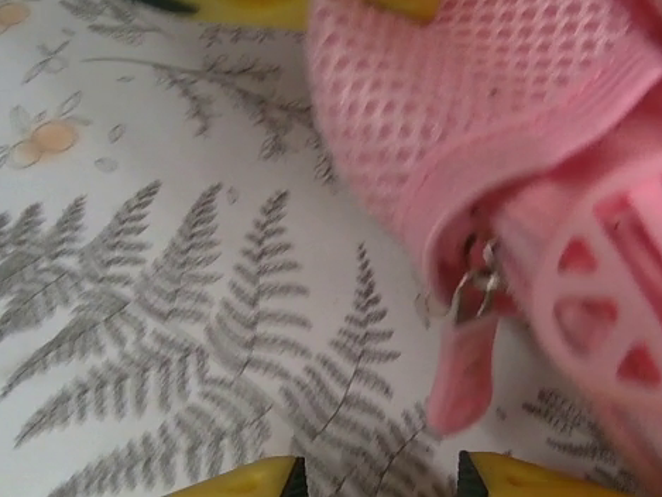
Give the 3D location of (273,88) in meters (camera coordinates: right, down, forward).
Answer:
(-0.019, -0.053, 0.188)

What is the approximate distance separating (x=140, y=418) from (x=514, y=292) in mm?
99

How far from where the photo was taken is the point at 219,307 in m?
0.149

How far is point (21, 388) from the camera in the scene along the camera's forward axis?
138mm

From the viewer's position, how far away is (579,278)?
65mm

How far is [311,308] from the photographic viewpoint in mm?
150

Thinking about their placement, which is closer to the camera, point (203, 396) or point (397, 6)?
point (397, 6)

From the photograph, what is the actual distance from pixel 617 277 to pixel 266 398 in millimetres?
97

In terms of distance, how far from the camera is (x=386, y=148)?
78 millimetres

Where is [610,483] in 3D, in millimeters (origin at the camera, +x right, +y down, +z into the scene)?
(70, 59, 129)

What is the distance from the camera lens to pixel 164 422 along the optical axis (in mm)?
135

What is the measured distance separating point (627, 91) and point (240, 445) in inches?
4.35

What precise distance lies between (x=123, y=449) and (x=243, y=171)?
84mm

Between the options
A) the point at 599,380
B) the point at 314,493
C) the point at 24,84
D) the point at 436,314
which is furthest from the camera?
the point at 24,84

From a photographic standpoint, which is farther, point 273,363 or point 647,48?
point 273,363

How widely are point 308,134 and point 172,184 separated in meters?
0.044

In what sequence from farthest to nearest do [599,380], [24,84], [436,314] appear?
[24,84] → [436,314] → [599,380]

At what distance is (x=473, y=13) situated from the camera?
0.082 meters

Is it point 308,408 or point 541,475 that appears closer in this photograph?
point 541,475

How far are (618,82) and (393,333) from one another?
0.297 ft

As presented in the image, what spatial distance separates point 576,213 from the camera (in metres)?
0.066

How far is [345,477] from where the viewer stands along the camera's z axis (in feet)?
0.424

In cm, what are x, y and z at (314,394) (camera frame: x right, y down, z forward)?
(-0.4, 3.7, 13.9)
